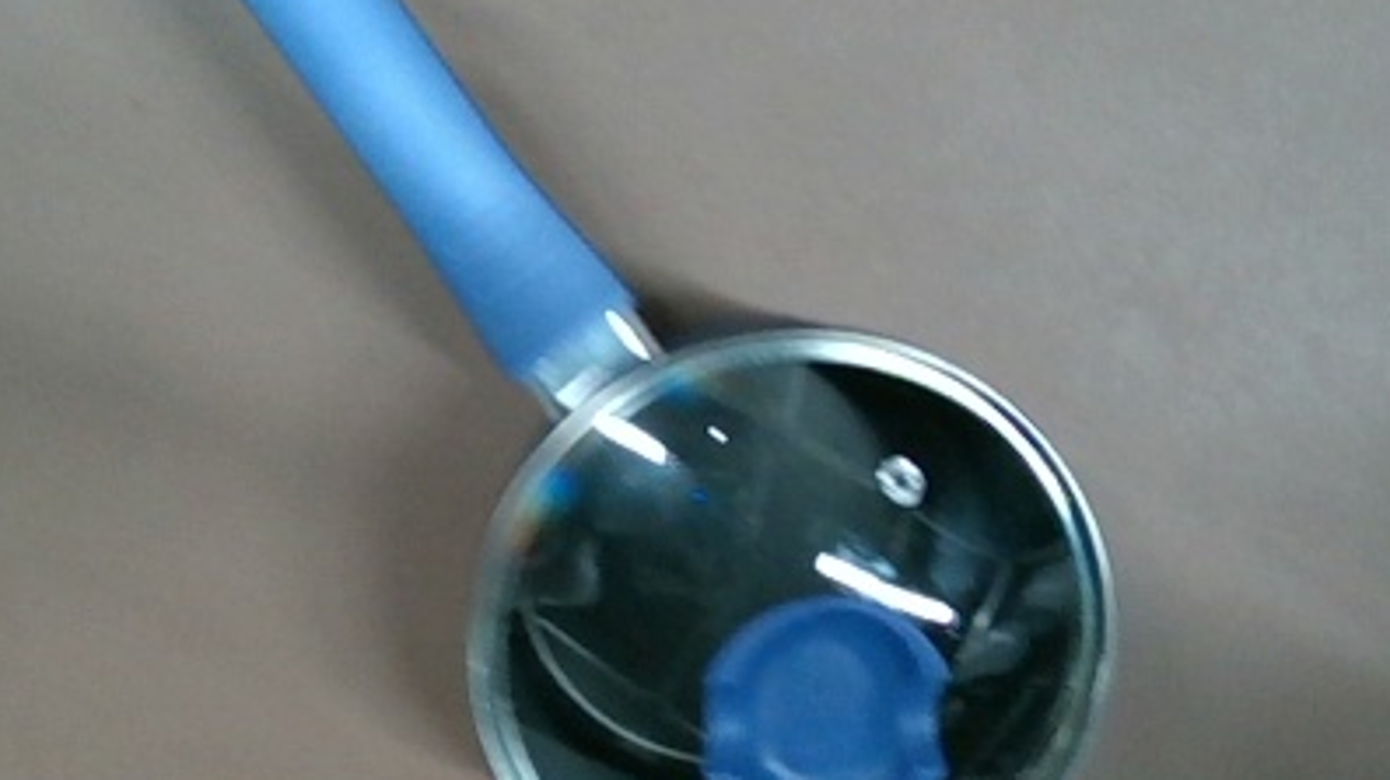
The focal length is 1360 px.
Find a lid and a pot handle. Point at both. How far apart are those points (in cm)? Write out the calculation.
Lid: pixel (796, 610), depth ≈ 31.5 cm
Pot handle: pixel (554, 313), depth ≈ 33.9 cm
Offset in the image plane ≈ 9.2 cm
Depth offset = 33.9 - 31.5 = 2.4 cm
Total distance = √(offset in the image plane² + depth offset²) = √(9.2² + 2.4²) = 9.5 cm
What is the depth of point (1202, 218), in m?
0.43
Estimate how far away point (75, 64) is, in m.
0.40
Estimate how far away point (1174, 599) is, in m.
0.46
